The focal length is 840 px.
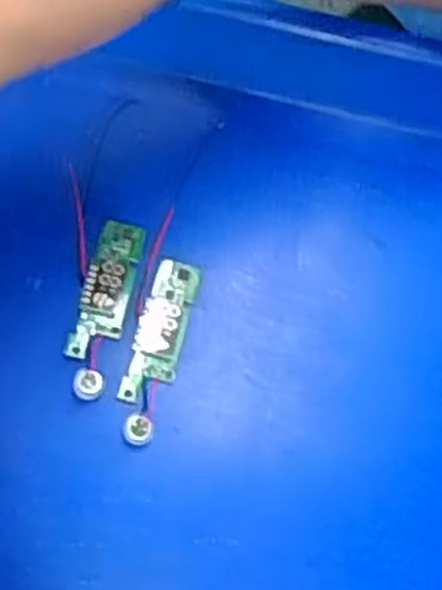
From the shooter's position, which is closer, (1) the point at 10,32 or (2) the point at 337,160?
(1) the point at 10,32

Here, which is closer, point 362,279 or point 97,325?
point 97,325

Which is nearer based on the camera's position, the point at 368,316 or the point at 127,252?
the point at 127,252

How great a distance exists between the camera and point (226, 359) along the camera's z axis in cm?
28.3

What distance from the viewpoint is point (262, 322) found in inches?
11.20

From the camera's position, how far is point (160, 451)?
27.4cm

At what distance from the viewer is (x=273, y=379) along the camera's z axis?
283 millimetres

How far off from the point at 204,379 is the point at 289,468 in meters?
0.04

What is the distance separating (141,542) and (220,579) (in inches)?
1.02

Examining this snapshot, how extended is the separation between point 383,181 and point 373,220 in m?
0.01

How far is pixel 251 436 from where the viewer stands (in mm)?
278

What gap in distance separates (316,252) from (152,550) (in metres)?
0.11

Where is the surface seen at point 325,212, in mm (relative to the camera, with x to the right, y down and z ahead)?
(36, -28, 281)

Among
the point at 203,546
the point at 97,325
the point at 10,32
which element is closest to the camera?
the point at 10,32

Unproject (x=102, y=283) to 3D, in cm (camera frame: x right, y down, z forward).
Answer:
(-3.4, -0.4, 23.8)

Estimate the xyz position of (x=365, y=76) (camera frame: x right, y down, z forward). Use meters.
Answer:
(0.046, -0.070, 0.262)

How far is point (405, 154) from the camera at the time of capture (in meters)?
0.27

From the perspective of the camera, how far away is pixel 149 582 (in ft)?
0.84

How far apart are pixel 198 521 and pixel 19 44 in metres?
0.17

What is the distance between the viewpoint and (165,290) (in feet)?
0.79

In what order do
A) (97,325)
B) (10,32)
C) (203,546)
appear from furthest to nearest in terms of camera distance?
(203,546), (97,325), (10,32)

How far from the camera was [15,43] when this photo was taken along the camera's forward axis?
5.67 inches
